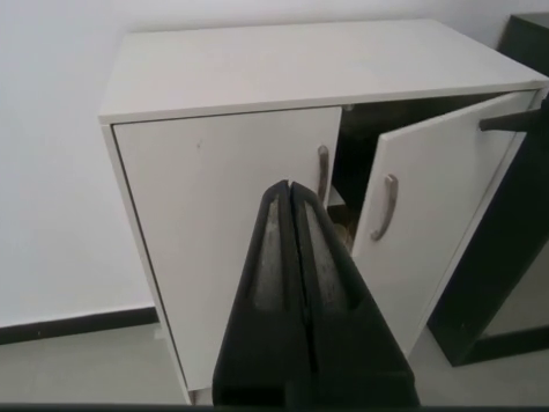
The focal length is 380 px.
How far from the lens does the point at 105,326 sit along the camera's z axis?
0.85 m

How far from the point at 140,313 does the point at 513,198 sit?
2.500ft

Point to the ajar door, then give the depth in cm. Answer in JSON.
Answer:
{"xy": [445, 196], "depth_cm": 45.8}

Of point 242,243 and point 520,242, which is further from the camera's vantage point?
point 520,242

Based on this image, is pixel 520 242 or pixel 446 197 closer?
pixel 446 197

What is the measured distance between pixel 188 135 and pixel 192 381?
46.0 centimetres

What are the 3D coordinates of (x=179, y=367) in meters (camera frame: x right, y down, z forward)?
(-0.147, 0.248, 0.578)

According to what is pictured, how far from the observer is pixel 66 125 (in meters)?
0.55

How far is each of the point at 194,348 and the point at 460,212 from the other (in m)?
0.41

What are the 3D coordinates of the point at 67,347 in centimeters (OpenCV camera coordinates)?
(-46.3, 31.7, 82.8)

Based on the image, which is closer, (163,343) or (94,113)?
(94,113)

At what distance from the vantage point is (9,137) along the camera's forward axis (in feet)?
1.77

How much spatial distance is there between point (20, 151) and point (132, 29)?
0.836 ft

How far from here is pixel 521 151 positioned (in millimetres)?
595

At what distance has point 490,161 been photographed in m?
0.45

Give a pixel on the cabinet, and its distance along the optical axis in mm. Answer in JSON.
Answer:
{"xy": [197, 252], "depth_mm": 418}

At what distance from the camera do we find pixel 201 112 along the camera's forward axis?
0.32m

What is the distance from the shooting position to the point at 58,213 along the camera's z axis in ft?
2.10

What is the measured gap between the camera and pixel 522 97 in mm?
389
